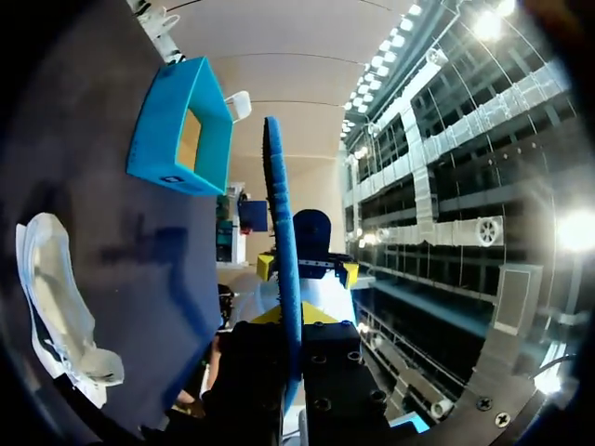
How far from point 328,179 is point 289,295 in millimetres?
2716

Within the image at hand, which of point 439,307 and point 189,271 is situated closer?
point 189,271

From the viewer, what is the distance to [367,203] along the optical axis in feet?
22.050

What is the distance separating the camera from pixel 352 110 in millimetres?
5676

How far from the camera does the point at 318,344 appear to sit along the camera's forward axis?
0.066m

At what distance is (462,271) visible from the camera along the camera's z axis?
10.857ft

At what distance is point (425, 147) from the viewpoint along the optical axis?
372.5 centimetres

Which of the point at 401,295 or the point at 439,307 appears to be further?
the point at 401,295

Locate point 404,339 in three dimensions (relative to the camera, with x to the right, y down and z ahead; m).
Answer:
(3.270, 3.357, 4.521)

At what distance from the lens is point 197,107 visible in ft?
1.702

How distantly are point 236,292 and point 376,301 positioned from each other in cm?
569.7

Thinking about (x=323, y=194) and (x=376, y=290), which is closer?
(x=323, y=194)

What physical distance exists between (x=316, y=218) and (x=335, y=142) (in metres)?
2.567

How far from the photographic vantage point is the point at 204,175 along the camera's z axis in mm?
653

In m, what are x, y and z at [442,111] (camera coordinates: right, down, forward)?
(3.563, -2.797, 3.117)

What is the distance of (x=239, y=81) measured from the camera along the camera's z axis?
65.17 inches

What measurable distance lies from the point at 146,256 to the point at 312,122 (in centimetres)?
247.5
